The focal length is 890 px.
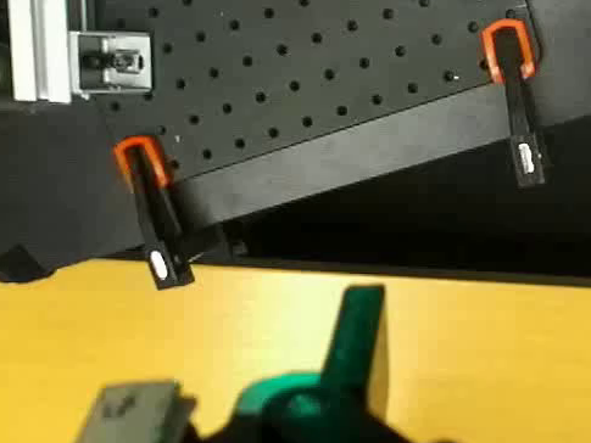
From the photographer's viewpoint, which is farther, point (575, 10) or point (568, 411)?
point (568, 411)

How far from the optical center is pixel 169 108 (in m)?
0.611

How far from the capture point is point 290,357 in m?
0.770

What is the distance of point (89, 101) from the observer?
0.636 meters

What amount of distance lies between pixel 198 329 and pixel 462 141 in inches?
13.16

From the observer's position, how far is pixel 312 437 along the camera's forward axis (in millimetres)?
110

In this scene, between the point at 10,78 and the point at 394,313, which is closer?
the point at 10,78

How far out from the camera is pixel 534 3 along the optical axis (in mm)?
511

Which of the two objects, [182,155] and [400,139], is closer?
[400,139]

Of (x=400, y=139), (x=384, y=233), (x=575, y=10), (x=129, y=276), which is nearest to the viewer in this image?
(x=575, y=10)

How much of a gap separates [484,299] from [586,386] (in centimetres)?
10.1

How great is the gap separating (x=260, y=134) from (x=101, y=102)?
11.3cm

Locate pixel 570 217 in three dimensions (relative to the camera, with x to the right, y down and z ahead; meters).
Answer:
(0.430, -0.007, 1.358)

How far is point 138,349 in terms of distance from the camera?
810mm

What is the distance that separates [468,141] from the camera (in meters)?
0.544

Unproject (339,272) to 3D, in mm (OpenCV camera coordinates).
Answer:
(37, 42, 740)

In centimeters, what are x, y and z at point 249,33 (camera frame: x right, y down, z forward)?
(-2.7, -11.8, 57.8)

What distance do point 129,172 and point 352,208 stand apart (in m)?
0.867

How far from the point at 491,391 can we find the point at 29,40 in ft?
1.299

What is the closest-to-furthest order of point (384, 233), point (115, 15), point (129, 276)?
point (115, 15), point (129, 276), point (384, 233)

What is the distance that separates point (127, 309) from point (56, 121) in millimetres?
207

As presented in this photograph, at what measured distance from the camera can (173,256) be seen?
1.988 feet

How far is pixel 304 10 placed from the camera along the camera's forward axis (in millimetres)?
561
